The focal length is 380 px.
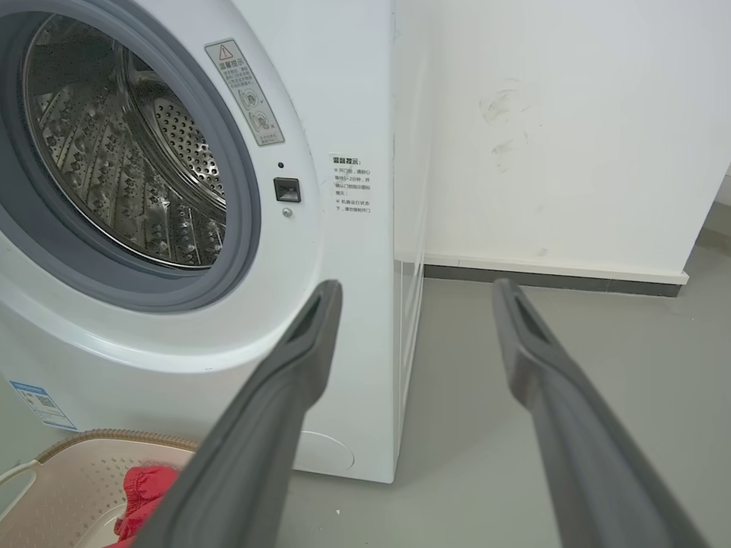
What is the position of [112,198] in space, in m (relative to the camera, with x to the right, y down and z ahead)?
(-0.419, -0.127, 0.679)

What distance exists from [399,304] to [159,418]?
0.417m

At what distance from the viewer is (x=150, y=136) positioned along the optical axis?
0.793 m

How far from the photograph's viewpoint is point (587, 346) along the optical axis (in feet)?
2.638

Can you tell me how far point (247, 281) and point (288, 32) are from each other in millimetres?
252

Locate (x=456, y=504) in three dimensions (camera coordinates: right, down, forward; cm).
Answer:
(13.7, 35.3, 56.9)

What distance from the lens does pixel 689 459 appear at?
0.574 metres

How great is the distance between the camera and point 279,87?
303 millimetres

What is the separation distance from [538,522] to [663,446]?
0.922 ft

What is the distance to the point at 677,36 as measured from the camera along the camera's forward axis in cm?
62.4

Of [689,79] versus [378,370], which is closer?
[378,370]

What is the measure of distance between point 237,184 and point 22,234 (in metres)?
0.298

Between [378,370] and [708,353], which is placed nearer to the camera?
[378,370]

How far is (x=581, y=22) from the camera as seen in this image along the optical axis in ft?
2.170

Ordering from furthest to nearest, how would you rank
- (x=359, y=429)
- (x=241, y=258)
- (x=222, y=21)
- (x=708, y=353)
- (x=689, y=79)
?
1. (x=708, y=353)
2. (x=689, y=79)
3. (x=359, y=429)
4. (x=241, y=258)
5. (x=222, y=21)

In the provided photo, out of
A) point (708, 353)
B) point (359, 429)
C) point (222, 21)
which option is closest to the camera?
point (222, 21)

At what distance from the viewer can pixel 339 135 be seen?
0.299m

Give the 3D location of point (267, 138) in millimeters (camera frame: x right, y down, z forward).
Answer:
(-82, -115, 334)

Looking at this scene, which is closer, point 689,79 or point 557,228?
point 689,79

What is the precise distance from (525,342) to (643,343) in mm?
929

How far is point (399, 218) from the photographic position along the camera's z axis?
0.362m

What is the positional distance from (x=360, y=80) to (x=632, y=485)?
11.07 inches

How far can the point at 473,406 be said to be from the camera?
709mm
